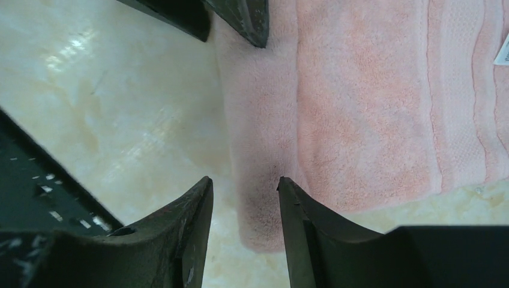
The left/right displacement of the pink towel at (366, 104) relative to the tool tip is 8.9cm to the right.
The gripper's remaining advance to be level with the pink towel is 7.0cm.
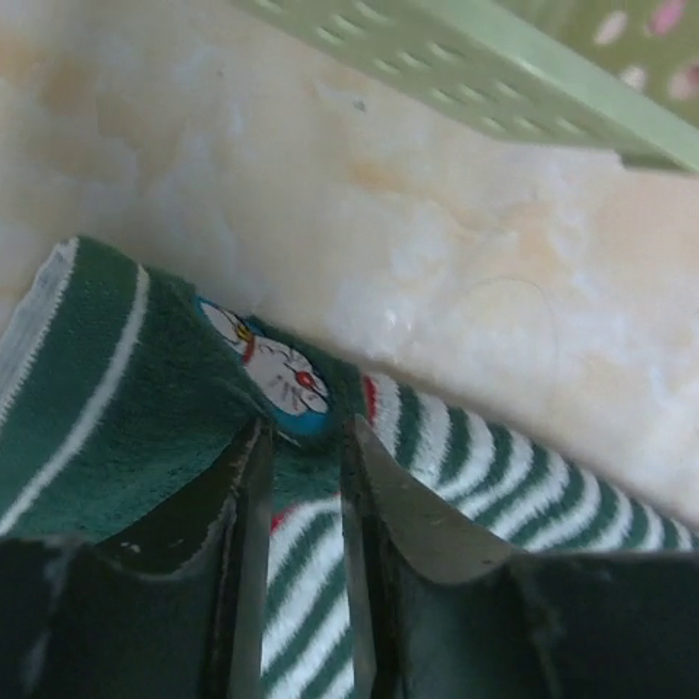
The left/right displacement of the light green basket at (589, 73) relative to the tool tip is 3.8cm to the right.
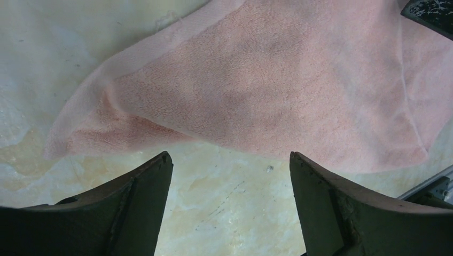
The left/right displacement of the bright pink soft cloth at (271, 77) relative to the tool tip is 3.7cm to the right.
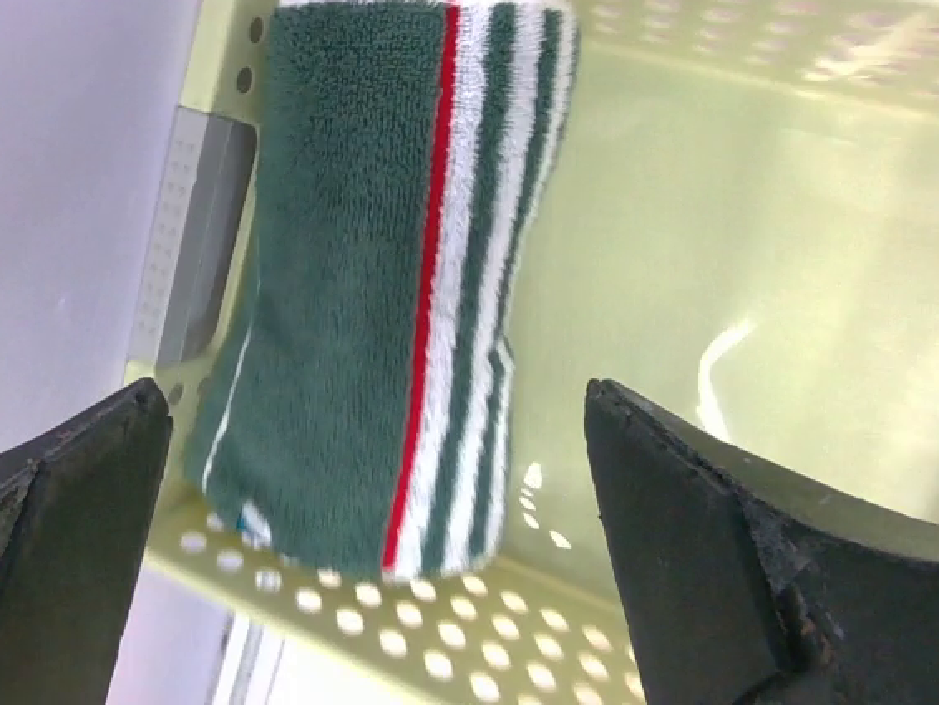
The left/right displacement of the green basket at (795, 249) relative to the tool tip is 13.3cm to the right.
